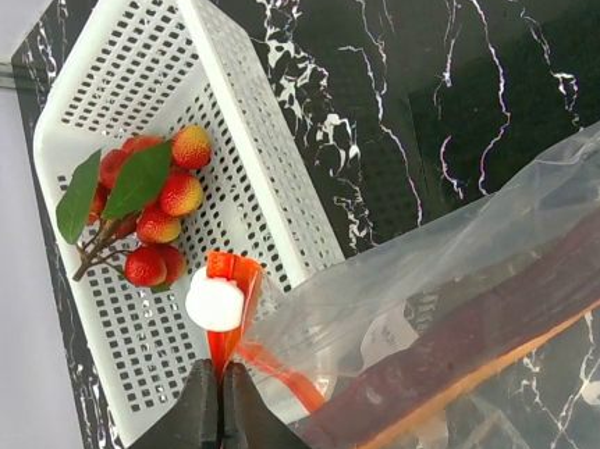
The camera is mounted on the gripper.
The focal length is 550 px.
Suppose the fingers open to 10mm. Is the food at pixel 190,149 too wide to slip between them? yes
When the white lattice basket at pixel 159,63 is moved to the white slider, is the motion up or down in the image? down
Versus the serrated green leaf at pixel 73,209, is the food further right or further left in the image? right
Along the horizontal axis of the image, is the white slider left or right of the serrated green leaf? right
the spot where the food at pixel 190,149 is: what camera-relative move (left/right, up/down, forward/back) gets the white lattice basket at pixel 159,63 there? Give it in millimeters. right: 27mm, down: 77mm, back: 4mm
In the image, is the serrated green leaf down or up with respect to the white slider? up
